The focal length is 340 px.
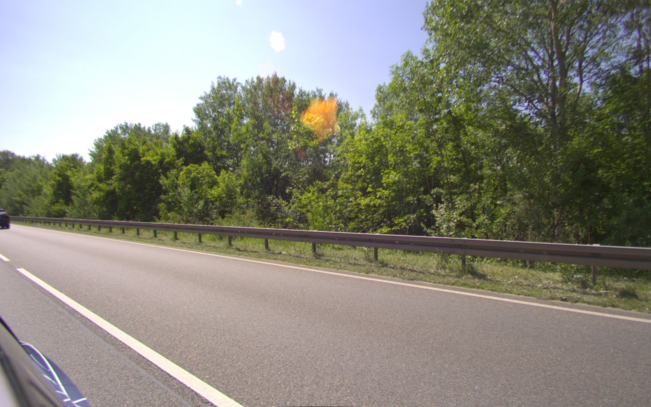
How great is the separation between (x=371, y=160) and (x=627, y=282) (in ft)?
34.3

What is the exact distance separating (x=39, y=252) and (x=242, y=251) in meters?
7.46

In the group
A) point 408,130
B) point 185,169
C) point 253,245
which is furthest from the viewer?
point 185,169

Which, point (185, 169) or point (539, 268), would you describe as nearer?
point (539, 268)

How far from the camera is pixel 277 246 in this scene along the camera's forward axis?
1233 centimetres

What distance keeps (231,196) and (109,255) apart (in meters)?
9.78

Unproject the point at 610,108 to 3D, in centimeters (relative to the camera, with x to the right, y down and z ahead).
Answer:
(731, -231, 854)

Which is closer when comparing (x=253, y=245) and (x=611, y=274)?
(x=611, y=274)

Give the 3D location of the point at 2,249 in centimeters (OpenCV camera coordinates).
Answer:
(-1243, 177, 1321)

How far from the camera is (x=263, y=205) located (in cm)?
2175

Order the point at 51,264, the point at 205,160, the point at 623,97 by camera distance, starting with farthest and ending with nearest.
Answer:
the point at 205,160 > the point at 51,264 > the point at 623,97

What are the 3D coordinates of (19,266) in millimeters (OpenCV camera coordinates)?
(-7780, 1597, 8737)

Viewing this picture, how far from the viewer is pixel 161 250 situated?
11.6 m

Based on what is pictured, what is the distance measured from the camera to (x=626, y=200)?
6.63 meters

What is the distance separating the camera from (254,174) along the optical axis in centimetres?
2216

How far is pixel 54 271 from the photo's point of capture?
8.03 metres

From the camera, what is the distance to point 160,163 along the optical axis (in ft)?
85.3

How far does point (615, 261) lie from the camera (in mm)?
4881

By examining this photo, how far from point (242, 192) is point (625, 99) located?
20.0 metres

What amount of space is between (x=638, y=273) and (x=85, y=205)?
37.8 metres

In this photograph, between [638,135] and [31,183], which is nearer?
[638,135]

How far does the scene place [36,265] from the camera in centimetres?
889

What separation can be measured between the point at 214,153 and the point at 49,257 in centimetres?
2002
